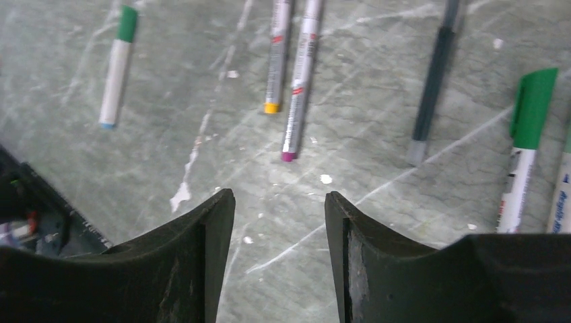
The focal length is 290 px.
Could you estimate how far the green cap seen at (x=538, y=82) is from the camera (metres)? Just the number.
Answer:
0.15
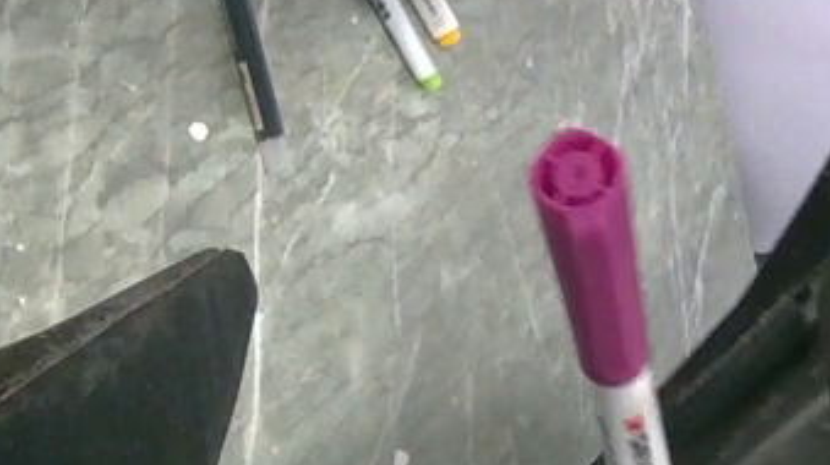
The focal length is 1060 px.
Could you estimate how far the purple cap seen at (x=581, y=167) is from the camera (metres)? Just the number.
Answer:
0.13
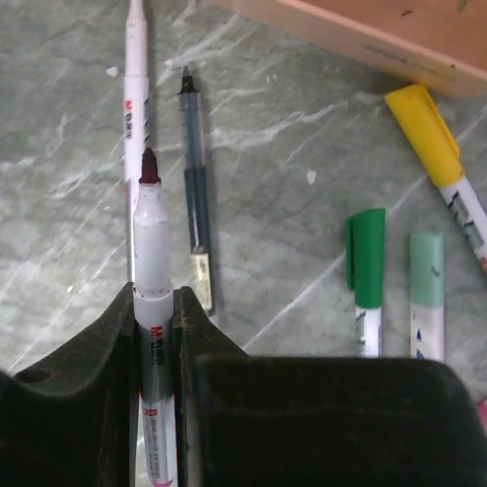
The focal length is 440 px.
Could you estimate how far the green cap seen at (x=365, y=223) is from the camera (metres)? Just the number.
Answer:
0.17
